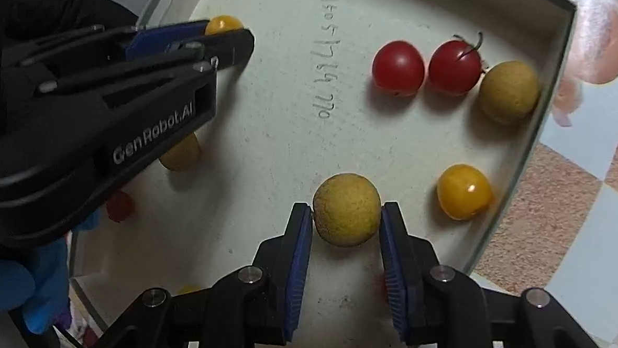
For my lab report, what is the width of the tan round fruit in cm?
2.4
